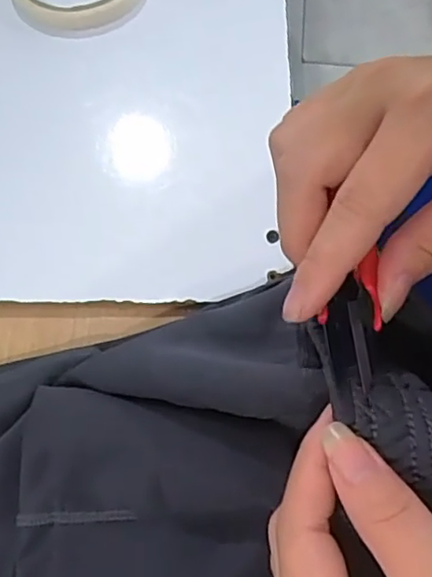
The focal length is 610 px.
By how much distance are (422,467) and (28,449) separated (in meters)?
0.179

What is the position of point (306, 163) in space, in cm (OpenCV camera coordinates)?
(3.1, -4.2, 20.2)

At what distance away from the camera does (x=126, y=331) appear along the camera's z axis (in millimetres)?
343

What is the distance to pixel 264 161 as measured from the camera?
110.3 centimetres

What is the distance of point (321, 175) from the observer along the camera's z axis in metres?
0.205

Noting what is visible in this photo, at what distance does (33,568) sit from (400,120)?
0.244 meters

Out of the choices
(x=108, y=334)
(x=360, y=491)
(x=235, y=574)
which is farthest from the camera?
(x=108, y=334)

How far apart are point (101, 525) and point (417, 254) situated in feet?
0.625

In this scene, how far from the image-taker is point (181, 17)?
1.112 metres

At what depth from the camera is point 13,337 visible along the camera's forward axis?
344 millimetres

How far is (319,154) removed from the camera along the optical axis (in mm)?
203

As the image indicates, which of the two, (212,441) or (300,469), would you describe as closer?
(300,469)

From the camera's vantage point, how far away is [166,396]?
0.913 feet

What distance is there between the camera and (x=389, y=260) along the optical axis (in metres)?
0.210

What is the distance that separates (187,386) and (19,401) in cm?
9.5

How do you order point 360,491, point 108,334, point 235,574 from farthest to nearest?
1. point 108,334
2. point 235,574
3. point 360,491

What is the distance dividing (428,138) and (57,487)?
0.717 ft

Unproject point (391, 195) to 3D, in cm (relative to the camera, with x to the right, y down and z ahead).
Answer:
(5.7, -3.0, 19.2)

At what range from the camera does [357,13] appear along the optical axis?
1371 millimetres

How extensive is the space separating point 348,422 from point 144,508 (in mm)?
134

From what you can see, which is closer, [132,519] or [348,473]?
[348,473]

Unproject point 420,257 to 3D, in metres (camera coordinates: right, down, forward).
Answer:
(0.071, -0.011, 0.207)

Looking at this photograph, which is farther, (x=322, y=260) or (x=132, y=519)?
(x=132, y=519)
